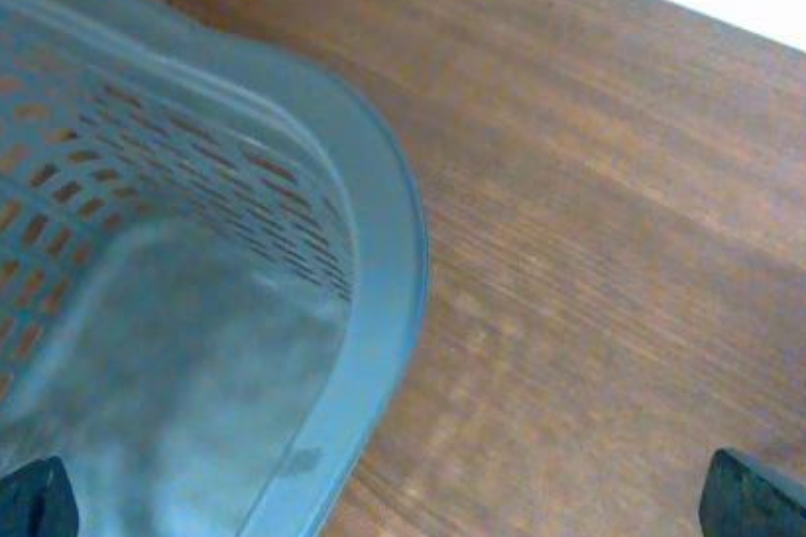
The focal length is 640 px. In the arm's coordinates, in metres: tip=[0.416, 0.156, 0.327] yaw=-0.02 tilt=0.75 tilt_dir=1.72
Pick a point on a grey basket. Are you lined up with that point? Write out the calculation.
Grey basket: at (392, 282)
Where the gripper would land if lowered straight down: (472, 460)
Error right in the image: about -0.008 m
Error up in the image: about 0.046 m
Image right, in the arm's axes = (cos(yaw), sin(yaw)) = (cos(-0.02), sin(-0.02)) = (1.000, -0.020)
Image up, in the arm's axes = (-sin(yaw), cos(yaw)) = (0.020, 1.000)
Move = error right * image right + error up * image up = -0.008 * (1.000, -0.020) + 0.046 * (0.020, 1.000) = (-0.007, 0.046) m
New position = tip + move = (0.416, 0.156) + (-0.007, 0.046) = (0.409, 0.202) m
Distance to move = sqrt((-0.007)^2 + 0.046^2) = 0.047 m
Lined up (within 0.02 m)? 0.047 >= 0.02, so no
